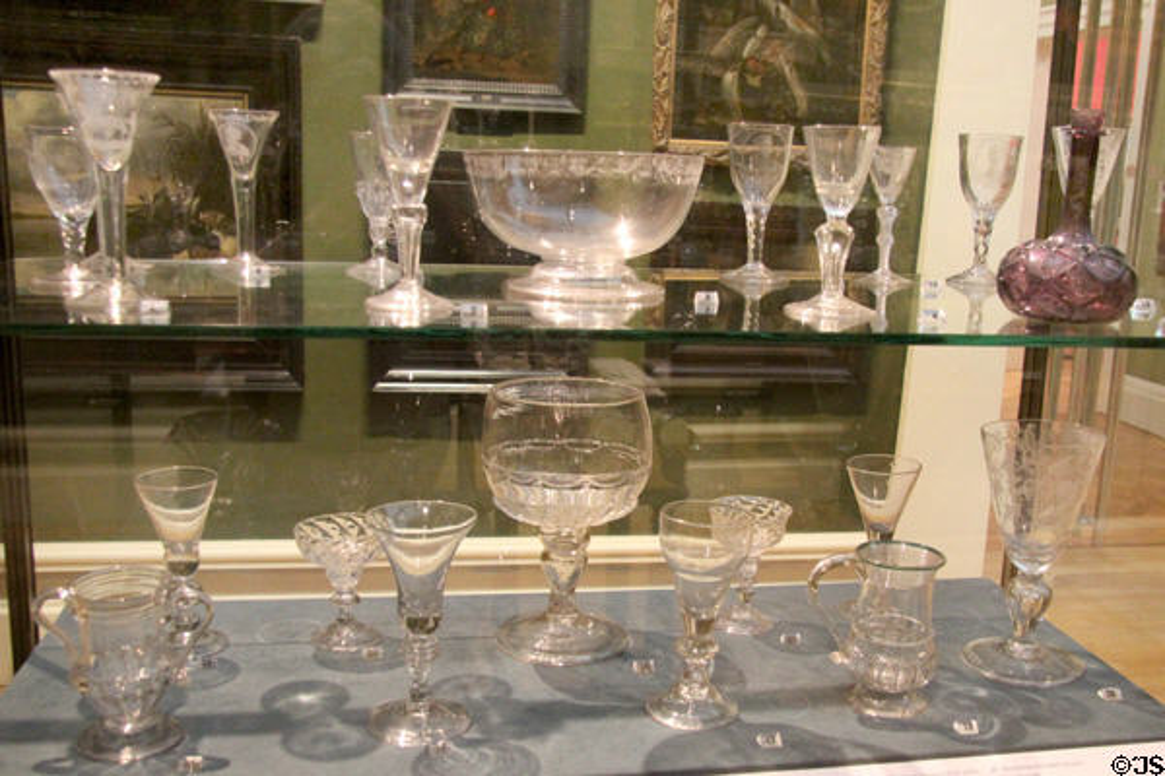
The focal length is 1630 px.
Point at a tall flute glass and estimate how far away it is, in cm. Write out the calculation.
Location: (111, 158)
Endpoints: (103, 68), (115, 321)
Apparent span = √((115 − 103)² + (321 − 68)²) = 253 px
Real span ≈ 19.5 cm
Distance from the camera = focal length × real span / apparent span = 1630 × 19.5 / 253 = 125.6 cm
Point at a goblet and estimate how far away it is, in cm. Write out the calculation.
Location: (565, 495)
Endpoints: (560, 664), (567, 379)
Apparent span = √((567 − 560)² + (664 − 379)²) = 285 px
Real span ≈ 25.9 cm
Distance from the camera = focal length × real span / apparent span = 1630 × 25.9 / 285 = 148.1 cm
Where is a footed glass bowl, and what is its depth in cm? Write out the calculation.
Location: (583, 218)
Endpoints: (478, 210), (680, 224)
Apparent span = √((680 − 478)² + (224 − 210)²) = 202 px
Real span ≈ 17.0 cm
Distance from the camera = focal length × real span / apparent span = 1630 × 17.0 / 202 = 137.2 cm
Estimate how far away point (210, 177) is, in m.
1.675
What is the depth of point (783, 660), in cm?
152.7
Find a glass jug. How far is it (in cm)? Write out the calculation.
Location: (125, 654)
Endpoints: (121, 567), (131, 761)
Apparent span = √((131 − 121)² + (761 − 567)²) = 194 px
Real span ≈ 16.0 cm
Distance from the camera = focal length × real span / apparent span = 1630 × 16.0 / 194 = 134.4 cm
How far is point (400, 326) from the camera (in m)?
1.255
